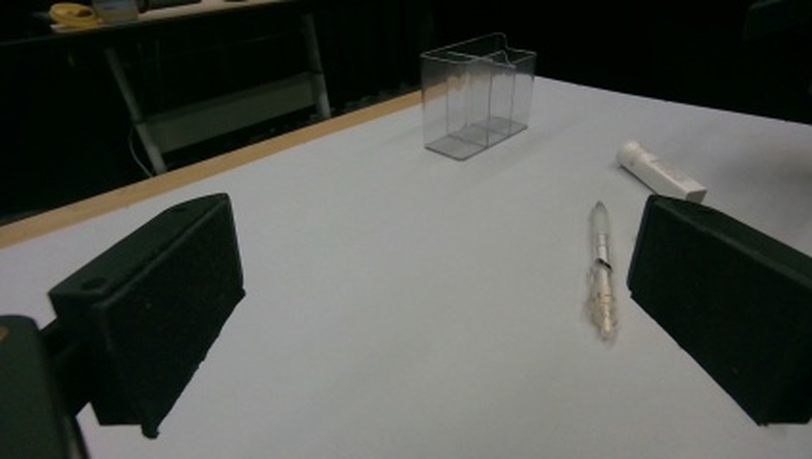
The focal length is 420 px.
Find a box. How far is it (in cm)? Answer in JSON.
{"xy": [477, 73], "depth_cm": 40.2}
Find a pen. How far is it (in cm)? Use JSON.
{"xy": [602, 299], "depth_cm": 26.2}
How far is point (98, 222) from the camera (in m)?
0.386
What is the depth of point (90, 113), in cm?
146.2
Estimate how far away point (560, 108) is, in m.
0.551
